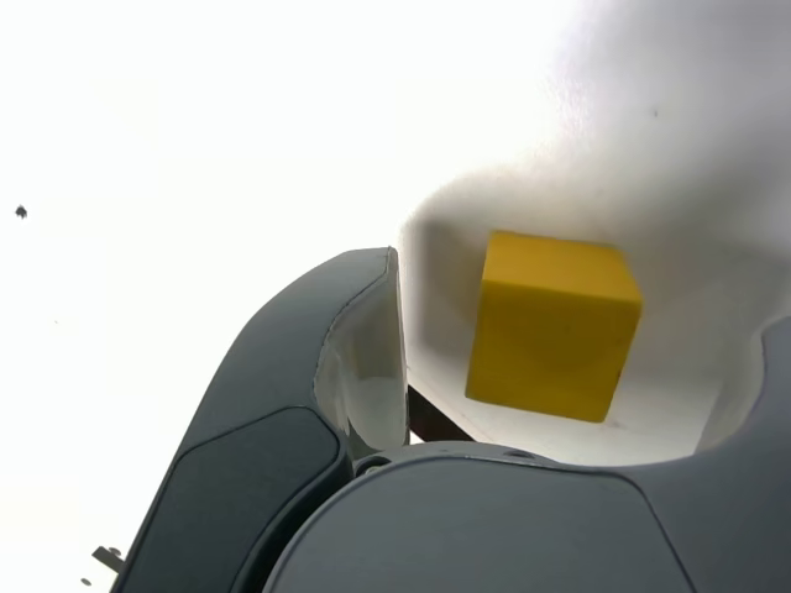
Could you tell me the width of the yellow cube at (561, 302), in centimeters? About 3.9 cm across.
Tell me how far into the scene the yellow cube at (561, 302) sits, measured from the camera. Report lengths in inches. It's 4.7 in away.
